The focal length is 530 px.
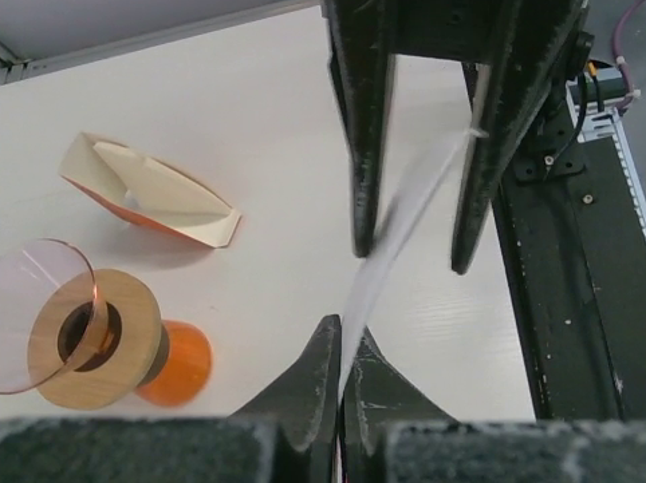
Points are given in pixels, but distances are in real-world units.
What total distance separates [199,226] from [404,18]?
0.491 metres

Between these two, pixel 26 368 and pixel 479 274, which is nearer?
pixel 26 368

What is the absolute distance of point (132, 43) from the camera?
2.710ft

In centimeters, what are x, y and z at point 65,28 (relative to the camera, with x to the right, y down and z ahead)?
(-40.1, -33.2, 84.7)

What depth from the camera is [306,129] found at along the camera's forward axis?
64.6 centimetres

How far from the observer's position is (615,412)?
434 mm

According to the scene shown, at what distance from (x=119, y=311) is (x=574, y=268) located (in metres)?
0.417

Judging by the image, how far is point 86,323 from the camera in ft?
1.477

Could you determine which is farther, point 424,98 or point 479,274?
point 424,98

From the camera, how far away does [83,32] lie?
852 millimetres

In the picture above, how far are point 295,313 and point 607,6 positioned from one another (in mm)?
507

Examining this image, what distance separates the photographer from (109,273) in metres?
0.461

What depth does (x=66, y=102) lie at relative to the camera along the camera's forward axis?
0.780m

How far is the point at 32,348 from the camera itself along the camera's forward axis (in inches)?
17.12

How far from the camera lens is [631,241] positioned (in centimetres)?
48.6

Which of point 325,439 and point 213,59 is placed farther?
point 213,59

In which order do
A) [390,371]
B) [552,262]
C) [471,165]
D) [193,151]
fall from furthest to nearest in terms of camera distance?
[193,151]
[552,262]
[471,165]
[390,371]

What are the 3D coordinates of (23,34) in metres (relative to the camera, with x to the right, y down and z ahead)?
(-0.468, -0.325, 0.853)

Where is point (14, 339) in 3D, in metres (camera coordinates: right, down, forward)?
(-0.246, 0.078, 0.424)

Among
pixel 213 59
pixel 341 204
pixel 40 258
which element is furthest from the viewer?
pixel 213 59

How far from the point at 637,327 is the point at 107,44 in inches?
32.67

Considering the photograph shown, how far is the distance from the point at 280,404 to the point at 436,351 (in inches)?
17.20

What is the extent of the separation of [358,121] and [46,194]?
690 millimetres
